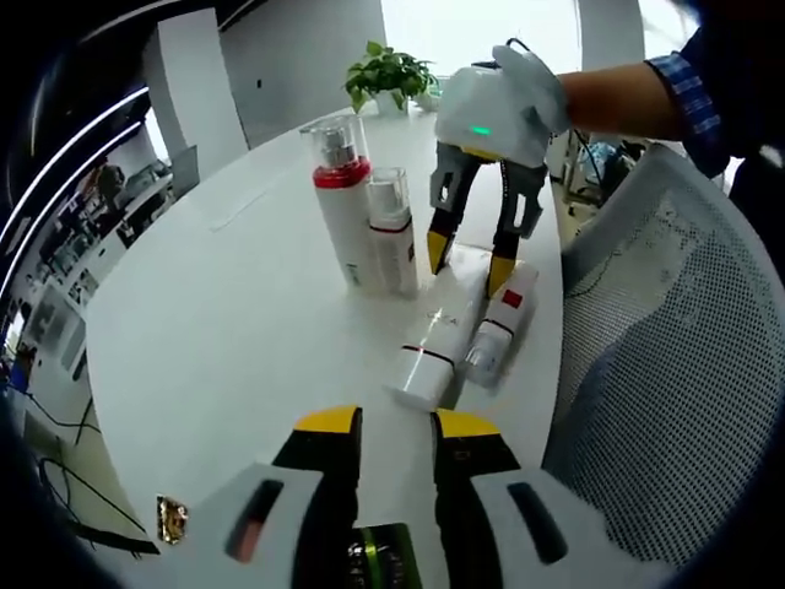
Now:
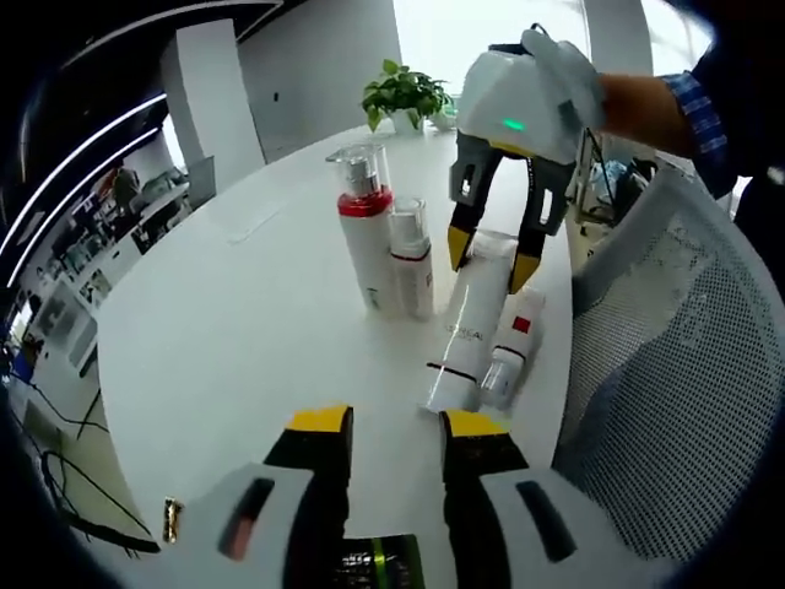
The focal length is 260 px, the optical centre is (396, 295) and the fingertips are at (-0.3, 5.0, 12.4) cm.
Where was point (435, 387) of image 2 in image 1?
[413, 371]
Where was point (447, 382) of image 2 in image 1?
[425, 365]
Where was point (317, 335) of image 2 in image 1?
[297, 316]
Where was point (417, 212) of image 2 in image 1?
[396, 181]
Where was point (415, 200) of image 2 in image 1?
[394, 170]
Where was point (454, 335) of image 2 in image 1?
[434, 321]
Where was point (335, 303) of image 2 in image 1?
[315, 284]
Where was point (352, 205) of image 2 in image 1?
[328, 176]
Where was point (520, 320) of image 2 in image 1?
[511, 294]
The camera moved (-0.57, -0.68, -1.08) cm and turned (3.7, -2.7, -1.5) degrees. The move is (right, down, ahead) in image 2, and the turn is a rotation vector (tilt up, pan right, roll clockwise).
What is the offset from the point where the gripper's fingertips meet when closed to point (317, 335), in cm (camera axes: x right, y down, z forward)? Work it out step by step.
Same point in image 1: (297, 316)
Lens distortion: small
Corrected for the turn = (297, 316) rotated by (-3.7, 2.7, 1.5) degrees = (309, 330)
Parallax in x = 309 - 317 = -8 px, too small to triangulate
Depth by eye ≈ 26.5 cm
Right of the camera ≈ -8.5 cm
Down from the camera ≈ 4.3 cm
Offset = (right, down, depth) - fingertips = (-8.5, 4.3, 26.5) - (-0.3, 5.0, 12.4) = (-8.2, -0.7, 14.1) cm
If I closed now, would that point be between the fingertips? no
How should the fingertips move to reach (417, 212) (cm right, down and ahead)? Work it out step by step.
Same point in image 1: (396, 181)
Lens distortion: too large to triangulate
Depth by eye ≈ 17.7 cm
Right of the camera ≈ 1.5 cm
Down from the camera ≈ -5.8 cm
Offset = (right, down, depth) - fingertips = (1.5, -5.8, 17.7) - (-0.3, 5.0, 12.4) = (1.8, -10.8, 5.3) cm
If I closed now, would that point be between the fingertips? no
